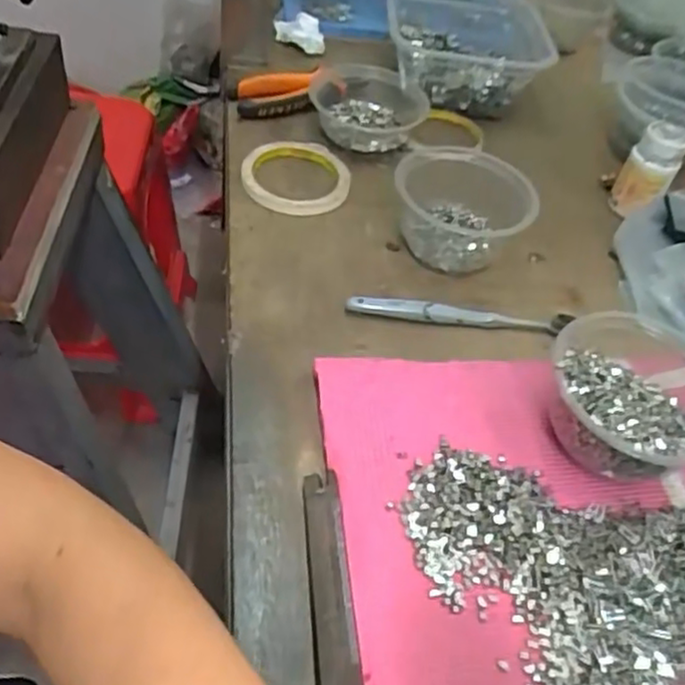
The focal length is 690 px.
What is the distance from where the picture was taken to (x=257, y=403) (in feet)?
1.551

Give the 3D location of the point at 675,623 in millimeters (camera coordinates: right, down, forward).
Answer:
(184, 155, 388)

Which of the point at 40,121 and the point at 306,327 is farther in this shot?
the point at 40,121

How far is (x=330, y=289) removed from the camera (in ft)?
1.791

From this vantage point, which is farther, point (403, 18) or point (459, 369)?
point (403, 18)

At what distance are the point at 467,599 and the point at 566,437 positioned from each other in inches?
4.79

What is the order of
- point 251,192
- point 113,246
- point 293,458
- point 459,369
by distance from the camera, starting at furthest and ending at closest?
point 113,246 → point 251,192 → point 459,369 → point 293,458

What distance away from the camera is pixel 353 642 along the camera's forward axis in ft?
1.150

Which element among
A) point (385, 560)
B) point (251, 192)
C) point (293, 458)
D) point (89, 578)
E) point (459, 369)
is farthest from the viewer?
point (251, 192)

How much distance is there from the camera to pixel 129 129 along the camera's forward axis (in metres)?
1.094

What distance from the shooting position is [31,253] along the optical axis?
56.6 centimetres

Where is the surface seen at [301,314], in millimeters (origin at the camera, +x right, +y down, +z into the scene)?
(-31, -21, 524)

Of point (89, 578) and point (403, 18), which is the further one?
point (403, 18)

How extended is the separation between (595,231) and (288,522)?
414 millimetres

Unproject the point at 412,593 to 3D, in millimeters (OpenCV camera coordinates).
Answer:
(39, 139, 387)

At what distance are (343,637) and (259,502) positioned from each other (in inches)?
4.01

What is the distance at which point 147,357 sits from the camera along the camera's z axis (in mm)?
1048

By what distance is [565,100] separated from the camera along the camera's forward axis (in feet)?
2.361

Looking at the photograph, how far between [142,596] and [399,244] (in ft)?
1.210

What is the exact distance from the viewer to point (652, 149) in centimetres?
61.2

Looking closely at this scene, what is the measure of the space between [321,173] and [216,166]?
43.65 inches

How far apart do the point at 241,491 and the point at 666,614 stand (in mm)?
252

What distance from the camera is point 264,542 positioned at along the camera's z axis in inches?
16.16
